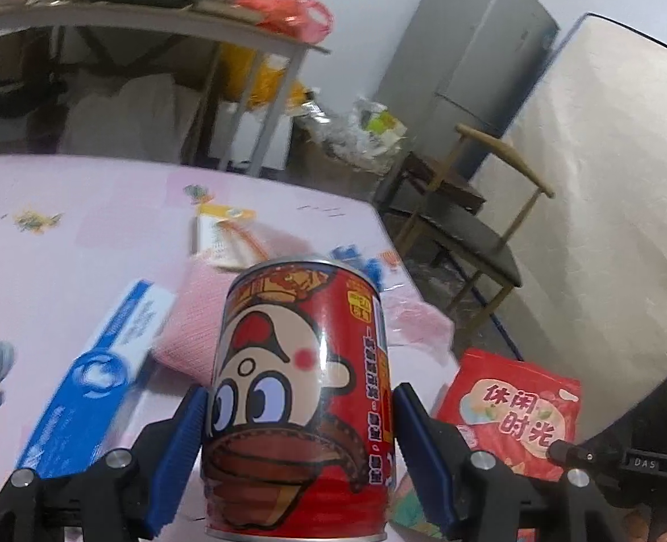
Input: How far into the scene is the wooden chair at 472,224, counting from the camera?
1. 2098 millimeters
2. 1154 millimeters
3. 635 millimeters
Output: 2
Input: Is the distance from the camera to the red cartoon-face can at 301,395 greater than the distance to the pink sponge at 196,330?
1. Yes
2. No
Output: 2
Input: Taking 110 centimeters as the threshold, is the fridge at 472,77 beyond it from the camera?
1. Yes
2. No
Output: 1
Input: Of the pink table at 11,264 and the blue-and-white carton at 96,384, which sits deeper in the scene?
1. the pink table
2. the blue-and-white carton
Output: 1
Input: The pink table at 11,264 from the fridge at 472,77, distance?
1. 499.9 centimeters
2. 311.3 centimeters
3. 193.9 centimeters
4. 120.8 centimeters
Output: 3
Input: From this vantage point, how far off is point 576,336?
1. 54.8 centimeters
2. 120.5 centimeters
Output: 2
